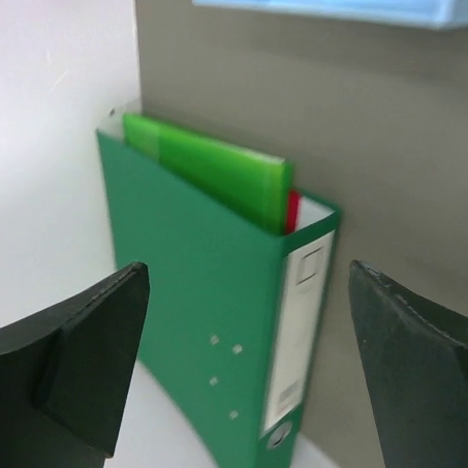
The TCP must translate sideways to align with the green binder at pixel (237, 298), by 0.7 centimeters left.
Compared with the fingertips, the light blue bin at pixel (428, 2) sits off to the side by 9.9 centimeters right.
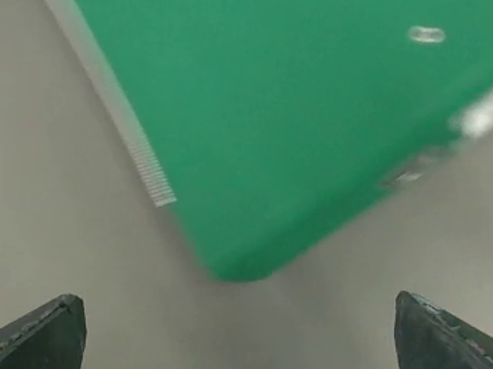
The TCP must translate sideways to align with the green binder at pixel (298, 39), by 2.2 centimeters right.
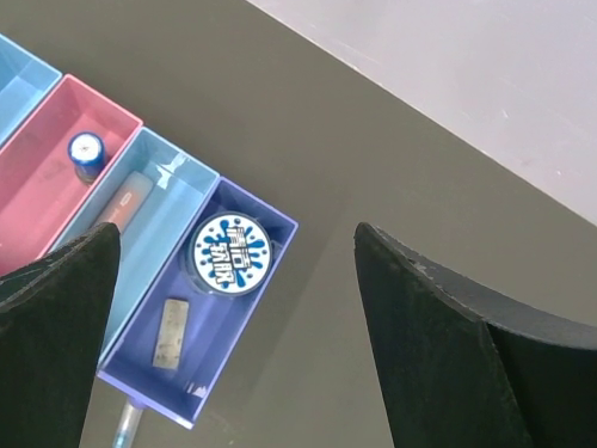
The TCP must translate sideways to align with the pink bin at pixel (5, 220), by 20.4 centimeters left.
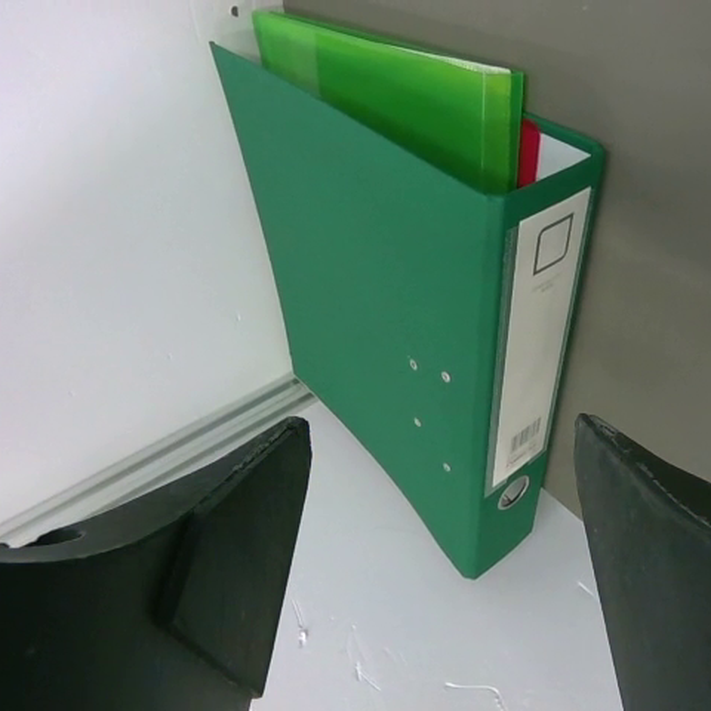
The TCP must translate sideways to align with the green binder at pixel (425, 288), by 0.7 centimeters left.
